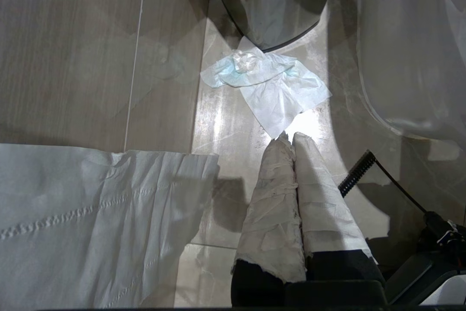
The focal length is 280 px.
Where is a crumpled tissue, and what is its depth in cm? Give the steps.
Position in the image: (267, 90)
Edges: (231, 54), (302, 112)
Size in pixels = √((302 - 231)² + (112 - 54)²) = 92 px
Physical size ≈ 19.7 cm
Distance from the camera = focal length · physical size / size in pixels = 280 · 19.7 / 92 = 60.0 cm
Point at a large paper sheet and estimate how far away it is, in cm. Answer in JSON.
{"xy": [95, 216], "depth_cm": 11.6}
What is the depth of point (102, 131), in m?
0.30
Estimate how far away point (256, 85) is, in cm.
60.6
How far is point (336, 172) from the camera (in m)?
0.61
